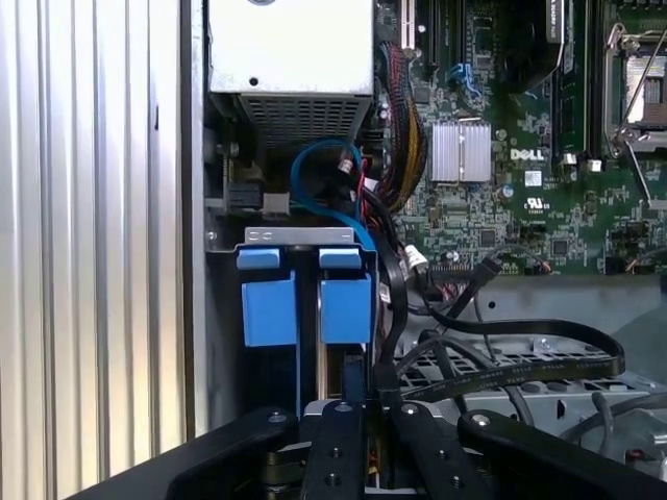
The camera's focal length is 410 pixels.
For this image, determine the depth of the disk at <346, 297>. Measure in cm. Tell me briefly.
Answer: About 16.8 cm from the camera.
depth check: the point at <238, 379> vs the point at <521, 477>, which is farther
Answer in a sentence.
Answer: It would be the point at <238, 379>.
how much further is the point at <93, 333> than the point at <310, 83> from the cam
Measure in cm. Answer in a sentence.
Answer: It's 15.7 cm deeper.
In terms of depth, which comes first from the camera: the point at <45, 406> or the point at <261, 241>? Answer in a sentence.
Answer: The point at <261, 241> is in front.
